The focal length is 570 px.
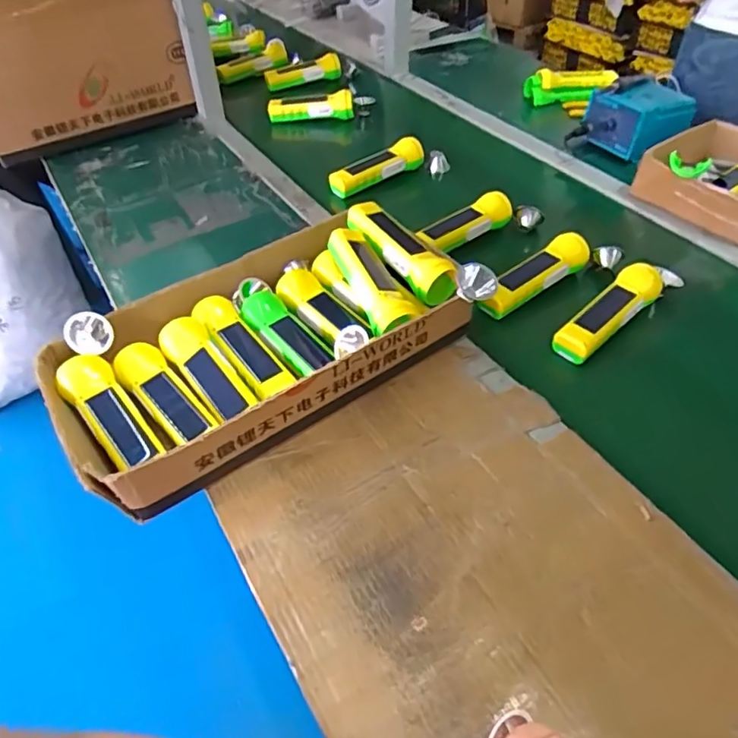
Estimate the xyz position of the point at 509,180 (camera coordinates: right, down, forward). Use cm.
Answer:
(26.3, -35.3, 106.0)

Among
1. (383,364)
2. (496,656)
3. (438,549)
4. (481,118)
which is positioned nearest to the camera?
(496,656)

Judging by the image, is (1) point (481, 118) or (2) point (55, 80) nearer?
(2) point (55, 80)

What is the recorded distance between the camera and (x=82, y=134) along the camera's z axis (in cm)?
100.4

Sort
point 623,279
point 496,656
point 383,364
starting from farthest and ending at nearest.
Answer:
point 623,279 → point 383,364 → point 496,656

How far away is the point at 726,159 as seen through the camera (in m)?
0.893

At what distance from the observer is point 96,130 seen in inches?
39.97

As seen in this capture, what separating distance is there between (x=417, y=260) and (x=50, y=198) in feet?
4.868

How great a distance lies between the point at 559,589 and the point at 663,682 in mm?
90

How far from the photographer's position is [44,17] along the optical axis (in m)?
0.878

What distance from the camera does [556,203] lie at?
42.40 inches

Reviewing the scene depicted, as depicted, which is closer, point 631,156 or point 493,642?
point 493,642

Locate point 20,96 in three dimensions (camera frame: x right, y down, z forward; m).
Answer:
(-0.576, -0.452, 0.939)

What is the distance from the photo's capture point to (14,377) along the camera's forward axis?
1.449 meters

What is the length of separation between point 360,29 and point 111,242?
1129 mm

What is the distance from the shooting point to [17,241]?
1.307 meters

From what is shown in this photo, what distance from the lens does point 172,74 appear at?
1026 mm

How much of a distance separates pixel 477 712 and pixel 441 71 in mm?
1256

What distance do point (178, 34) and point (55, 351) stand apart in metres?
0.704

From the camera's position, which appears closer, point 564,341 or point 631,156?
point 564,341

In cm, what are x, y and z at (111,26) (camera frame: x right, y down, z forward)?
(-41.9, -55.6, 92.2)

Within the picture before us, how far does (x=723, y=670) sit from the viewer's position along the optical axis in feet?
1.372

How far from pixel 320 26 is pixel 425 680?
1611 millimetres
